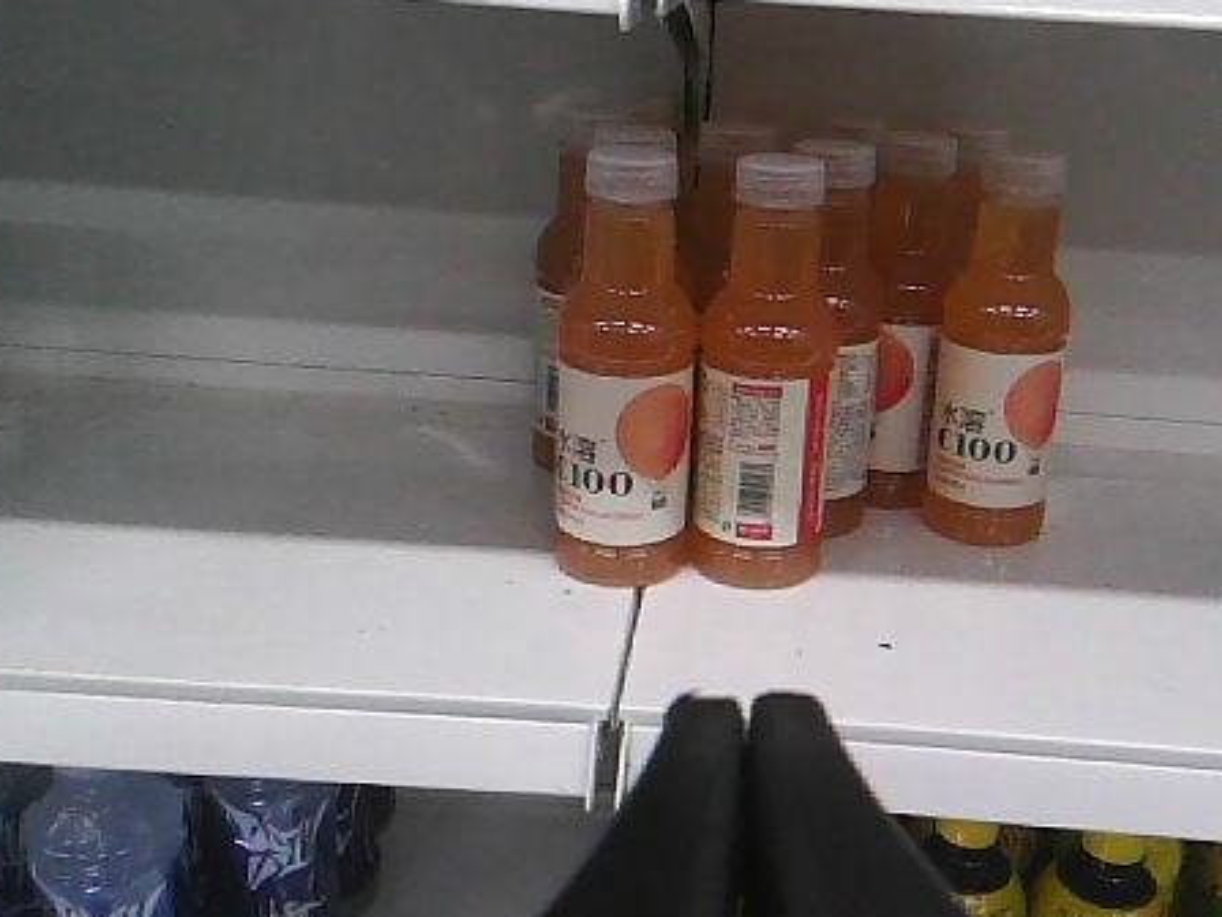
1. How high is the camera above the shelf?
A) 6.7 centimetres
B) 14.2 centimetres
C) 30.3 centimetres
C)
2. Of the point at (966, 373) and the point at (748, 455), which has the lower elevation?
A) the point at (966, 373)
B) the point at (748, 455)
B)
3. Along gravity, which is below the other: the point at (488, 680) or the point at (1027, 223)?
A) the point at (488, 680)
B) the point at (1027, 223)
A)
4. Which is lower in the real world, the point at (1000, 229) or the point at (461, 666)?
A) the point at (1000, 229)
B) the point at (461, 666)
B)
